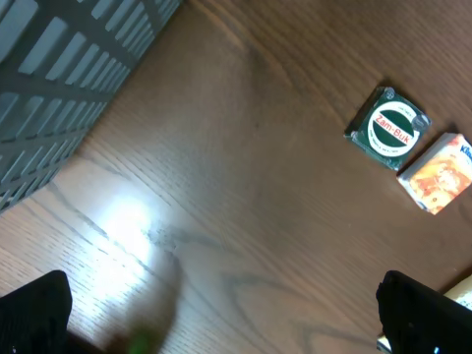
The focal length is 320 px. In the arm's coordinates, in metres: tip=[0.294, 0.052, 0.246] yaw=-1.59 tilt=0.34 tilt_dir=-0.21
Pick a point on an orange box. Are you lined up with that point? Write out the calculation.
Orange box: at (439, 176)
Going straight down, the gripper lands at: (204, 179)
Offset right in the image: about 0.244 m
Offset up in the image: about 0.010 m
Image right, in the arm's axes = (cos(yaw), sin(yaw)) = (cos(-1.59), sin(-1.59)) = (-0.019, -1.000)
Image up, in the arm's axes = (-sin(yaw), cos(yaw)) = (1.000, -0.019)
Move = offset right * image right + offset up * image up = 0.244 * (-0.019, -1.000) + 0.010 * (1.000, -0.019) = (0.005, -0.244) m
New position = tip + move = (0.294, 0.052) + (0.005, -0.244) = (0.299, -0.192) m
Distance to move = sqrt(0.005^2 + (-0.244)^2) = 0.244 m
Lined up (within 0.02 m)? 0.244 >= 0.02, so no
